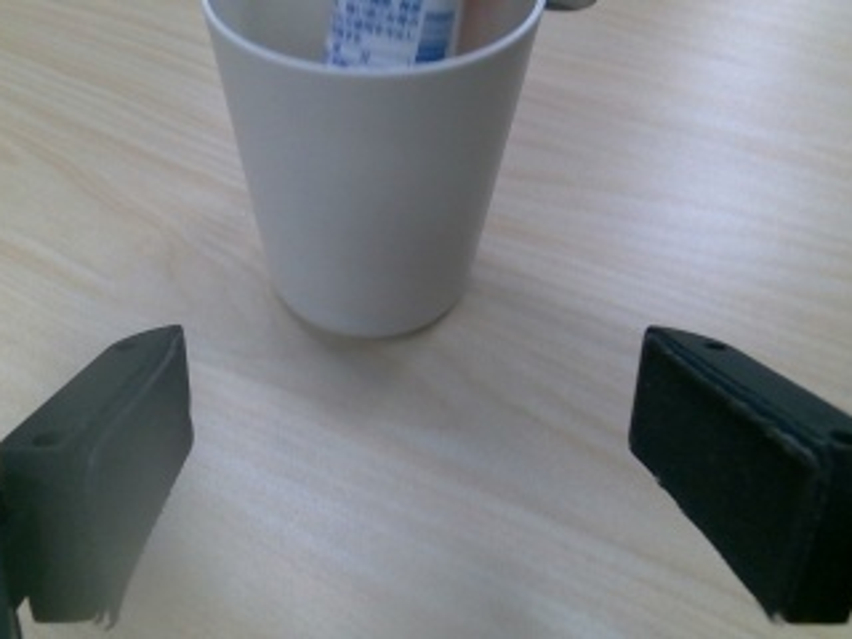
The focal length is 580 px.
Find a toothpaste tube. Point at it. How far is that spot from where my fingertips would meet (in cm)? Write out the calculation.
Where the fingertips would meet: at (407, 352), depth ≈ 11.2 cm
Toothpaste tube: at (387, 33), depth ≈ 12.3 cm
Ahead = object depth − fingertip depth = 12.3 − 11.2 = 1.1 cm
Right of the fingertips ≈ -0.3 cm
Down from the fingertips ≈ -6.7 cm
Distance = √(ahead² + right² + down²) = √(1.1² + (-0.3)² + (-6.7)²) = 6.8 cm
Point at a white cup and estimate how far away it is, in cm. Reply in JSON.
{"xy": [368, 145], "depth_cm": 12.1}
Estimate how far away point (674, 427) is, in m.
0.09
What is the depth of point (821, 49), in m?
0.29
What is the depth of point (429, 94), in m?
0.11
